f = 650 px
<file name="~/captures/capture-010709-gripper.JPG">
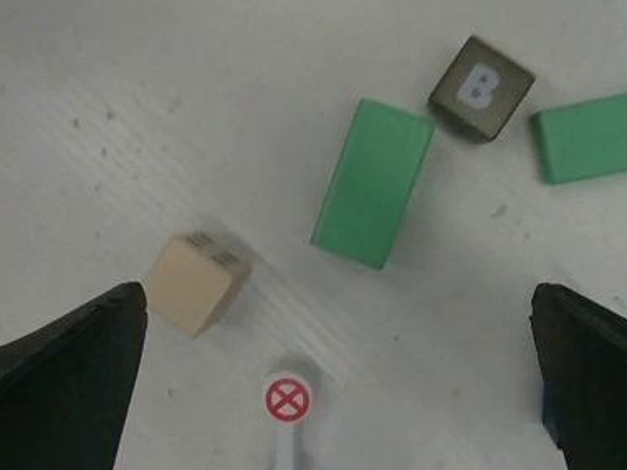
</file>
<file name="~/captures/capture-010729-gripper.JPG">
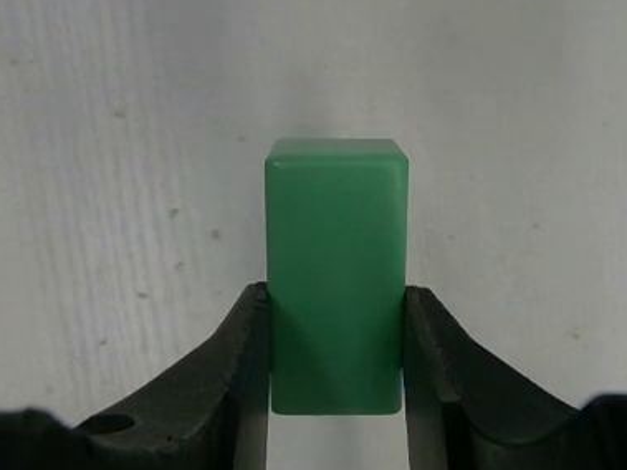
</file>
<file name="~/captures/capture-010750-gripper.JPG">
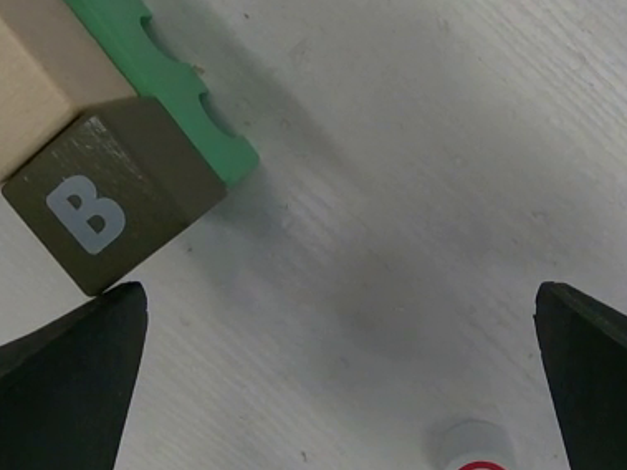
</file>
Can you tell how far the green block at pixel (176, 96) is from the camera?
0.159 m

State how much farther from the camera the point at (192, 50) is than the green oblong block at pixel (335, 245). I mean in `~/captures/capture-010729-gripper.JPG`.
0.074 m

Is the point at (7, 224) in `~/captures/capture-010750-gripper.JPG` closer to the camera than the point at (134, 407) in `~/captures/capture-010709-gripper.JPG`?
yep

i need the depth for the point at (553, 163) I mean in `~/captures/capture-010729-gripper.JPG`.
0.226 m

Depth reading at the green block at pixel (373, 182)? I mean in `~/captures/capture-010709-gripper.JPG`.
0.241 m

